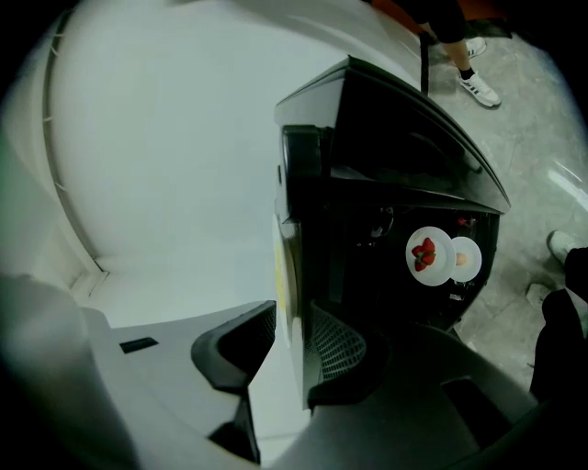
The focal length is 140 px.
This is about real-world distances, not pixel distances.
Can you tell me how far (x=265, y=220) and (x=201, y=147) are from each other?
0.521m

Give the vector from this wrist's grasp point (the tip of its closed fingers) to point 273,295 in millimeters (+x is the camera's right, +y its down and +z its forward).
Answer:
(-114, 324, 693)

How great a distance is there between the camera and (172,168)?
1.777 ft

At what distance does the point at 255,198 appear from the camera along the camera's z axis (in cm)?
73.7

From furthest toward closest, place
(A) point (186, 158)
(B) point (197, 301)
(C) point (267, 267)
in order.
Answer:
(C) point (267, 267) > (B) point (197, 301) > (A) point (186, 158)

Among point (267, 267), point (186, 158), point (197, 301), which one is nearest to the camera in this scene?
point (186, 158)

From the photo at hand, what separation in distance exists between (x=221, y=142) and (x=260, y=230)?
1.742 feet

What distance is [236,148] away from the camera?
0.582 m

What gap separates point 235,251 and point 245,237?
137 millimetres

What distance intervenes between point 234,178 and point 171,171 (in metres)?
0.352

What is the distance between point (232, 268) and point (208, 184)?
0.595m

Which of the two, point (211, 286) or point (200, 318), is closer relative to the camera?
point (200, 318)

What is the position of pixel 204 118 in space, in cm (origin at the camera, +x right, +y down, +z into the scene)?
(-41.0, -53.1, 46.5)

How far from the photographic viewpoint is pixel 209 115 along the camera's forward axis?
0.464 metres

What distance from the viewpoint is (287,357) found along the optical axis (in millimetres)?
497

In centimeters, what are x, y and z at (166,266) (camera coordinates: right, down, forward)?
(-95.5, 25.2, 81.9)

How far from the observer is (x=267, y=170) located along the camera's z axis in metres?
0.672

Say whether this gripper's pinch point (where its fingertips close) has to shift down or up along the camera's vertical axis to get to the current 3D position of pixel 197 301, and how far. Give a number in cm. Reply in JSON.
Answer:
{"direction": "down", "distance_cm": 35.7}

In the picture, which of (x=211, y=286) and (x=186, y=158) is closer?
(x=186, y=158)

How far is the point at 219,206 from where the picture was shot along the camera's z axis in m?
0.712

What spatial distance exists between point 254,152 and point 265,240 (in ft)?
1.727

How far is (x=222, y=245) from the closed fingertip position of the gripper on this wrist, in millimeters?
861

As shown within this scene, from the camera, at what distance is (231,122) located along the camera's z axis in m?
0.510

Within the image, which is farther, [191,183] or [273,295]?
[273,295]

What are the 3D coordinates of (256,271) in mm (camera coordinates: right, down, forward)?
(-261, 272, 958)

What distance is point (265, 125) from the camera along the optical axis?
0.552m
